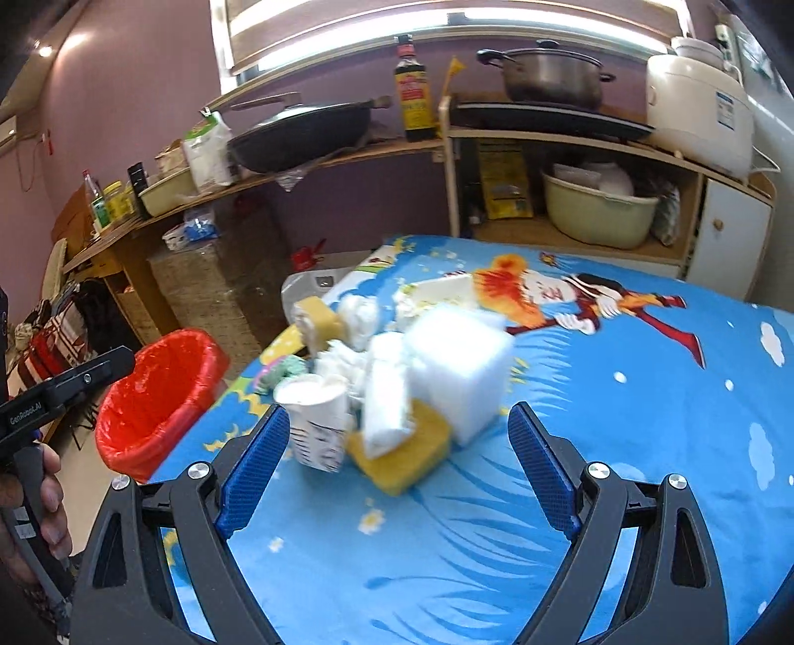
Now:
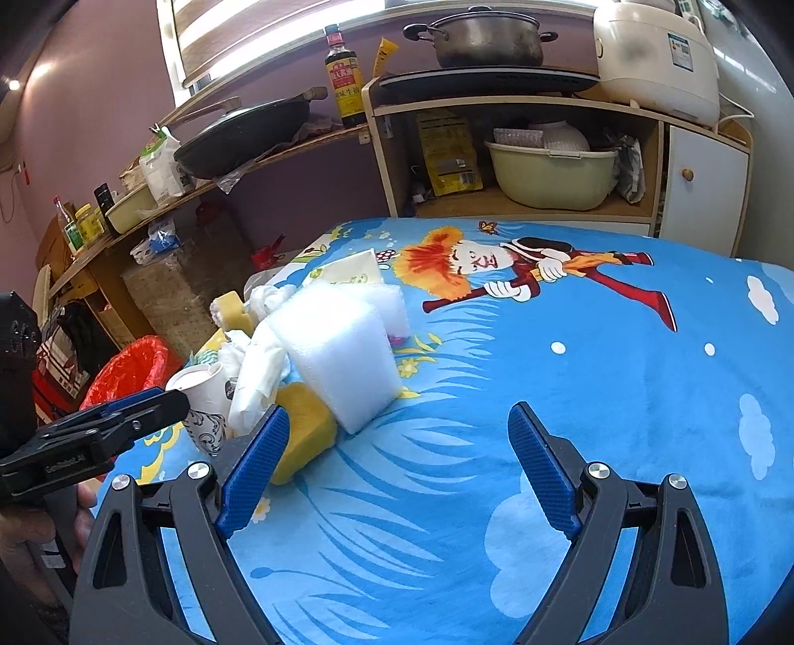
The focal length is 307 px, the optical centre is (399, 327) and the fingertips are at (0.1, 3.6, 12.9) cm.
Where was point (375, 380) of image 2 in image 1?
[491, 400]
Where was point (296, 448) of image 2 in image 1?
[421, 463]
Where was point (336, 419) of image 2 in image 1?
[452, 434]
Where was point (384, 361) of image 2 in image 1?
[503, 383]
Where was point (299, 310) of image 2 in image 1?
[434, 330]
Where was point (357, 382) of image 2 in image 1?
[484, 402]
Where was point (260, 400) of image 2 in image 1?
[404, 418]
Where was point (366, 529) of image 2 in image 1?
[484, 530]
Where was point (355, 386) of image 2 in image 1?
[479, 405]
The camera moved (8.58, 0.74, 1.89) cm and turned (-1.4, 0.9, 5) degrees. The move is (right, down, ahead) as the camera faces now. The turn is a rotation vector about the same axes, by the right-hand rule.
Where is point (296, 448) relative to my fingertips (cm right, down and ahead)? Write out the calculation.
In image 1: (421, 463)
Lens distortion: too large to triangulate
Depth by eye ≈ 17.7 cm
Right of the camera ≈ -6.6 cm
Down from the camera ≈ 7.7 cm
From the fingertips = (right, down, depth) − fingertips = (-6.6, 7.7, 17.7) − (0.1, 3.6, 12.9) = (-6.7, 4.1, 4.8) cm
Is that point where the fingertips would close? no
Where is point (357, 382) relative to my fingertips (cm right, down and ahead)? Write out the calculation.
In image 1: (484, 402)
Lens distortion: small
With the camera's turn undone = (484, 402) rotated by (1.4, -0.9, -5) degrees = (484, 386)
Shift in x = 484 − 357 = 127 px
Pixels from centre = 484 − 399 = 85 px
Depth = (focal length × move right − pixels from centre × move ahead) ÷ shift = (307 × 8.58 − 85 × 1.89) ÷ 127 = (2634.06 − 160.65) ÷ 127 = 2473.41 ÷ 127 = 19.5 cm
Right of the camera = (x − centre x) × depth ÷ focal length = (357 − 399) × 19.5 ÷ 307 = -2.7 cm
Down from the camera = (y − centre y) × depth ÷ focal length = (382 − 327) × 19.5 ÷ 307 = 3.5 cm
From the fingertips = (right, down, depth) − fingertips = (-2.7, 3.5, 19.5) − (0.1, 3.6, 12.9) = (-2.8, -0.1, 6.6) cm
Is that point where the fingertips would close? no
